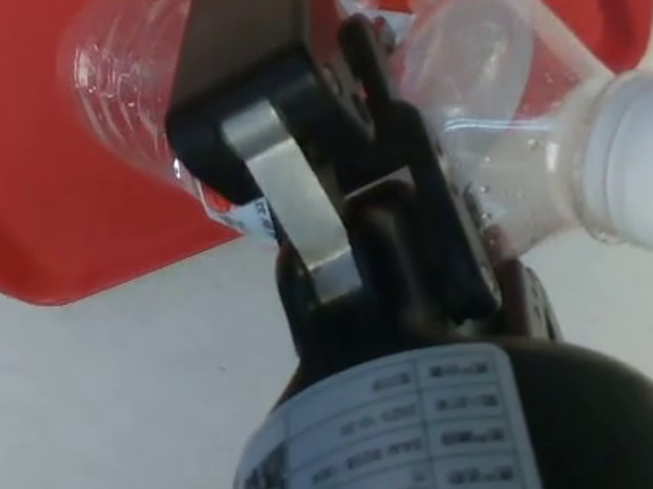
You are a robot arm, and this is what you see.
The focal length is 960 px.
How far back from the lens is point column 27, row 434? around 63.1 centimeters
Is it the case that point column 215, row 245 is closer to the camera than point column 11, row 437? yes
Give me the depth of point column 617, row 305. around 54.5 centimeters
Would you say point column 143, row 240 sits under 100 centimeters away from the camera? yes
